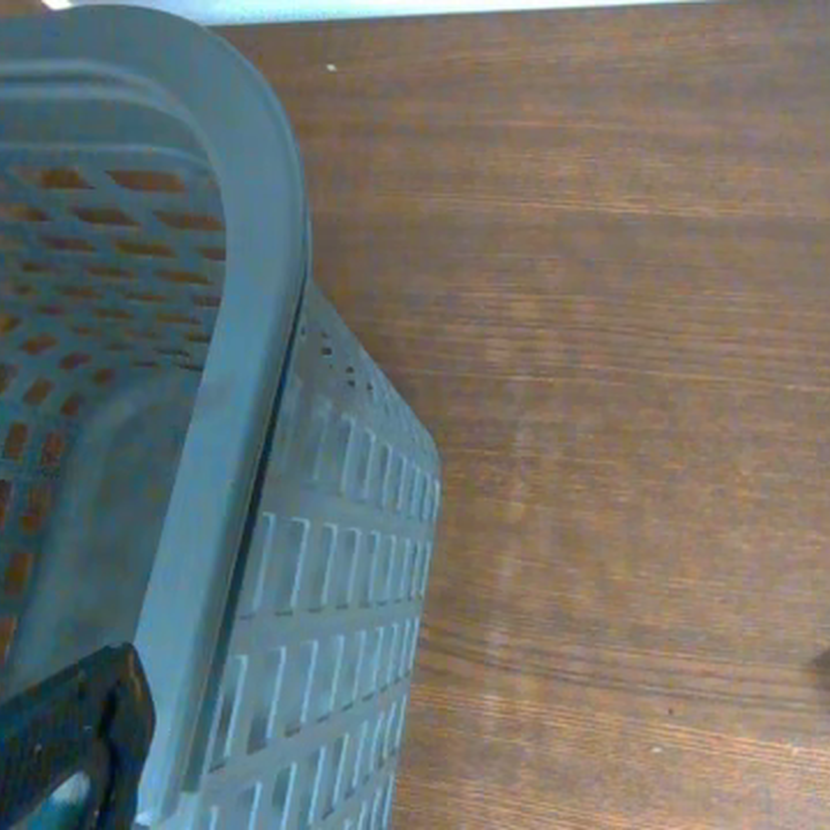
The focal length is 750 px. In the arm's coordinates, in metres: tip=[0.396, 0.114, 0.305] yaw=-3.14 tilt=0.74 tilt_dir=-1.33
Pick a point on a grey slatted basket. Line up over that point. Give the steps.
Grey slatted basket: pixel (245, 346)
Where the gripper would land: (646, 630)
Gap right in the image ≈ -0.064 m
Gap up in the image ≈ 0.059 m
Image right, in the arm's axes = (cos(yaw), sin(yaw)) = (cos(-3.14), sin(-3.14)) = (-1.000, -0.002)
Image up, in the arm's axes = (-sin(yaw), cos(yaw)) = (0.002, -1.000)
Move = gap right * image right + gap up * image up = -0.064 * (-1.000, -0.002) + 0.059 * (0.002, -1.000) = (0.064, -0.059) m
Target = tip + move = (0.396, 0.114) + (0.064, -0.059) = (0.460, 0.055) m
Length of the move = sqrt(0.064^2 + (-0.059)^2) = 0.087 m
Already lined up (within 0.02 m)? 0.087 >= 0.02, so no
